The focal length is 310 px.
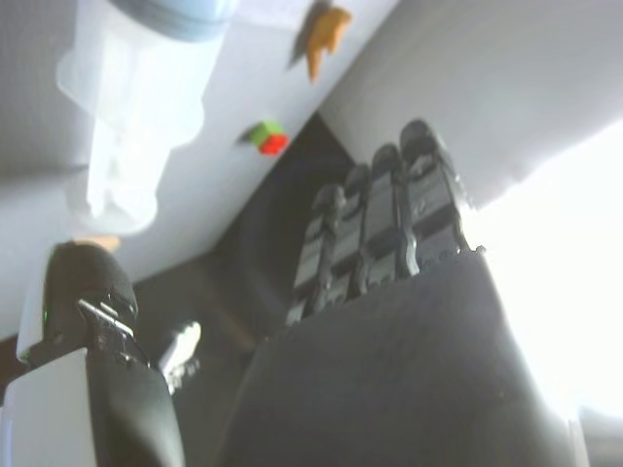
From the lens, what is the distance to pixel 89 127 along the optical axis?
0.265 m

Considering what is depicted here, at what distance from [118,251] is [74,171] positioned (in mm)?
265

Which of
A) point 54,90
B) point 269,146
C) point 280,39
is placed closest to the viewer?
point 54,90

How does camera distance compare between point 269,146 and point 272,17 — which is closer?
point 272,17

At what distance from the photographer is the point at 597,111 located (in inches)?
16.16

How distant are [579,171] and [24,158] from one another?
2.121 ft

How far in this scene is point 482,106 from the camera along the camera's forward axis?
463mm

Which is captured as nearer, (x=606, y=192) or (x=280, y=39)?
(x=280, y=39)

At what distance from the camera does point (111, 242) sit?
19.02 inches

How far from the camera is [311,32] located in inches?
12.98

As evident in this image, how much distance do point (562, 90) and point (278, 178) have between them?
485 mm

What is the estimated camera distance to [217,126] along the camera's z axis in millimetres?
380

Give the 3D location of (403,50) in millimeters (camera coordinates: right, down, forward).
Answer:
(109, -284, 465)

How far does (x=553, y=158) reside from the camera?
46.1 centimetres

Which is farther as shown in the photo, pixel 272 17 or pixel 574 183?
pixel 574 183

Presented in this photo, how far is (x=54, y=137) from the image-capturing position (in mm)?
251

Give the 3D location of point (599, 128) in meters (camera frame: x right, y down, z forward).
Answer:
(0.365, -0.154, 0.420)

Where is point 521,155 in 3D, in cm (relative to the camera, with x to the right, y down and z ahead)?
(28.9, -13.2, 47.6)

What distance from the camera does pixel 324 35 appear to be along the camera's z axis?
11.73 inches

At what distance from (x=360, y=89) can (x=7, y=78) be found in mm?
439

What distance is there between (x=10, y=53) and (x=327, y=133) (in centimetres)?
44.5

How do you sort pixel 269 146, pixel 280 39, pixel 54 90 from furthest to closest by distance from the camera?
pixel 269 146 > pixel 280 39 > pixel 54 90

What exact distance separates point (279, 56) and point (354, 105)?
22.3cm
